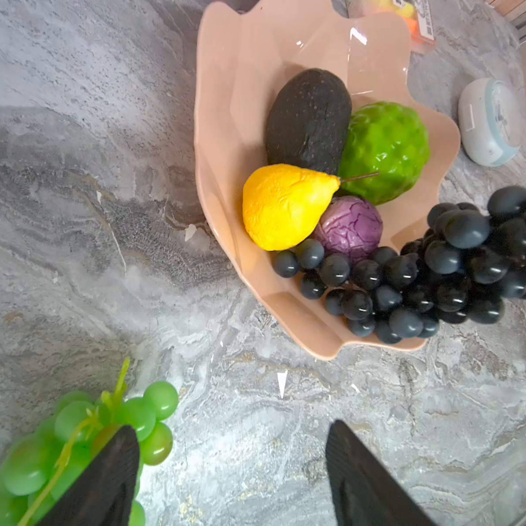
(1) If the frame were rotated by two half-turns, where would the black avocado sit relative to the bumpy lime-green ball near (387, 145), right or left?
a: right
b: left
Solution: b
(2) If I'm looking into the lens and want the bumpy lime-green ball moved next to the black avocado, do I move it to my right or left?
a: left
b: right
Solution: b
